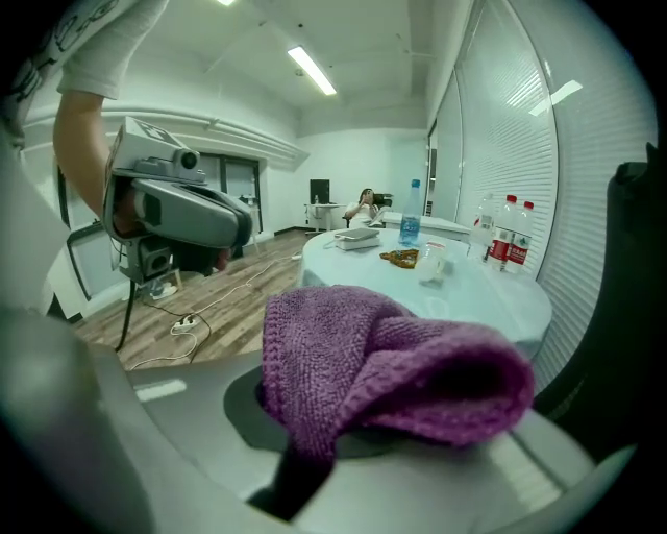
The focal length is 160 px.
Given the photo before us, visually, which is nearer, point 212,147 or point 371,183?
point 212,147

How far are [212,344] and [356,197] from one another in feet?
11.421

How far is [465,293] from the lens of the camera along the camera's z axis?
246 mm

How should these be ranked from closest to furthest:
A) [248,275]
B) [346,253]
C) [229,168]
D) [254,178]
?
[346,253], [248,275], [229,168], [254,178]

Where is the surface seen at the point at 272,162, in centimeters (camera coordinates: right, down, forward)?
(-131.1, -222.2, 307.6)

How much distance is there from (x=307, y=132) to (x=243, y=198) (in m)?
2.215

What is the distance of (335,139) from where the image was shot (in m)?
3.032

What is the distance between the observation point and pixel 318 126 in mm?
3036

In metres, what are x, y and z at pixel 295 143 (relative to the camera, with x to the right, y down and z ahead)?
(-0.869, -2.884, 3.281)

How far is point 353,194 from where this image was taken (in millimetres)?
3346

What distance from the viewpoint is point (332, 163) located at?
3254 mm

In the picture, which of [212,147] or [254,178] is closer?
[212,147]

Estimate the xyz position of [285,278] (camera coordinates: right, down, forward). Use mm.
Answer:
(-539, 209, 1797)

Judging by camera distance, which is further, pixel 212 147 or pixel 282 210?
pixel 282 210

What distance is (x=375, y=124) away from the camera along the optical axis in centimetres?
263.0

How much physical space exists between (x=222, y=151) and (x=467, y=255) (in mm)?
3473

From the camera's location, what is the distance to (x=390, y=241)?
1.899 feet

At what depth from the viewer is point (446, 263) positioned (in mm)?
387

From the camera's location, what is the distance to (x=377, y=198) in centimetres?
229.0

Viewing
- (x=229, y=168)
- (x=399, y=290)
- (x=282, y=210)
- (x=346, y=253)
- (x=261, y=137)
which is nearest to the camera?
(x=399, y=290)

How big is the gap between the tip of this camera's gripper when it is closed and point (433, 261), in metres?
0.268

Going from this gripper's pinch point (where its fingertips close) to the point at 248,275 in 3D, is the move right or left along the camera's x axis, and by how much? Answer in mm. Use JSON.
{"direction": "left", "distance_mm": 1015}

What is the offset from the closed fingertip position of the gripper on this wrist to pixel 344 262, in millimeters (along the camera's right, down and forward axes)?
(39, -50, 268)

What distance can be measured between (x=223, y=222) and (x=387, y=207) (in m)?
2.250

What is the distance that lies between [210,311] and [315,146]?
12.643ft

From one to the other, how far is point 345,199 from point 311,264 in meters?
3.425

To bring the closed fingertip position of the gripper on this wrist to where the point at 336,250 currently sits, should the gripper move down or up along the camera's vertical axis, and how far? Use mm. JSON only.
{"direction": "up", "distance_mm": 83}
